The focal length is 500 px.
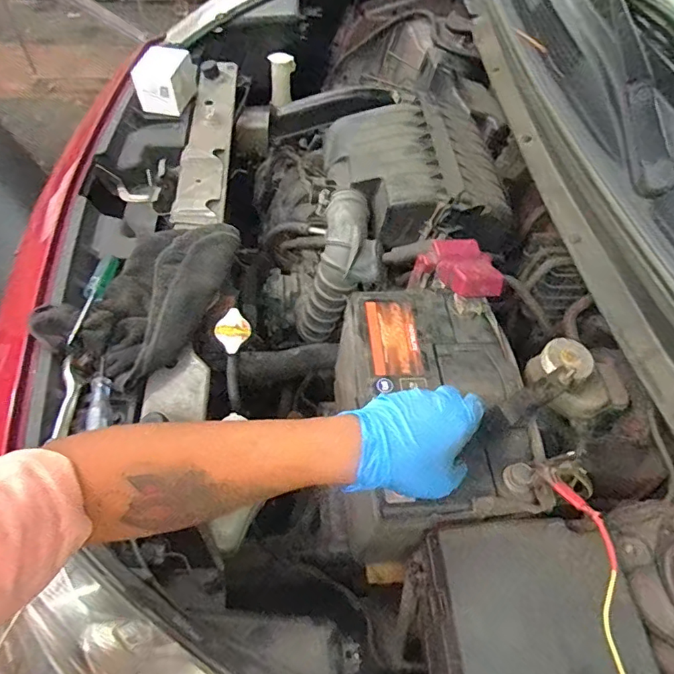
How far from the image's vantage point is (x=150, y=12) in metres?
2.040

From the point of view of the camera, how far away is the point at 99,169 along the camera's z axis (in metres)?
0.772

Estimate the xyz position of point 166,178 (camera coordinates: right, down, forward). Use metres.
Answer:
(-0.268, -0.248, 0.789)

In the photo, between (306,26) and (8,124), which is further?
(8,124)

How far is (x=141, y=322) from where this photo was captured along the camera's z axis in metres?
0.586

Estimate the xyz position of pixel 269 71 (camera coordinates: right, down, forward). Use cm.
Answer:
(-14.8, -57.6, 109.5)

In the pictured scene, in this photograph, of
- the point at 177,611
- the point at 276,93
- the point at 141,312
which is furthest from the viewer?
the point at 276,93

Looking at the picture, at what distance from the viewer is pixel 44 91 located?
2.243m

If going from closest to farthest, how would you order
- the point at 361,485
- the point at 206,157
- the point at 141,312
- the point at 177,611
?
1. the point at 361,485
2. the point at 177,611
3. the point at 141,312
4. the point at 206,157

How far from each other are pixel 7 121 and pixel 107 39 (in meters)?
0.569

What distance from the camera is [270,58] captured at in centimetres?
106.7

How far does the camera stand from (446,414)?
40.8 centimetres

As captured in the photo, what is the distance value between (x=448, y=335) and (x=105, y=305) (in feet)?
1.342

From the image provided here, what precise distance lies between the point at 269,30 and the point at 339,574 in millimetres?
1072

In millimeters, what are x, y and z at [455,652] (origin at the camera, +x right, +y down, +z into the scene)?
(95, 252, 402)

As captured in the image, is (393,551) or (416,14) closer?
(393,551)

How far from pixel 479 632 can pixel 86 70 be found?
2.691 meters

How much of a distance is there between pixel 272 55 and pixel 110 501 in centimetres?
101.1

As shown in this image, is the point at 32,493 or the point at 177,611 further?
the point at 177,611

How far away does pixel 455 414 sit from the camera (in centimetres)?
40.9

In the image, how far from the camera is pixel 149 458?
34.8 cm

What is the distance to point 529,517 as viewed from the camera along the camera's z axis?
17.74 inches

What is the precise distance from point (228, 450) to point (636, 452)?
0.535 metres
